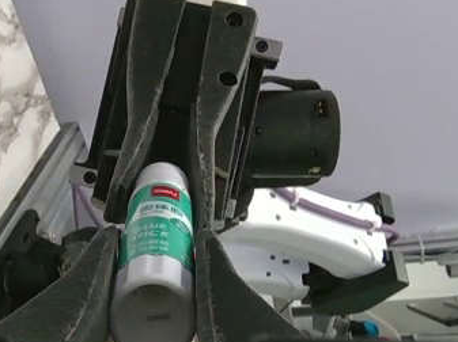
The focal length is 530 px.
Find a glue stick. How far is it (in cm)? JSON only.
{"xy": [156, 249], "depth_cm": 12.1}
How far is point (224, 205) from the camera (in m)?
0.245
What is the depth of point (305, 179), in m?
0.352
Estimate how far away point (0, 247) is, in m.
0.605
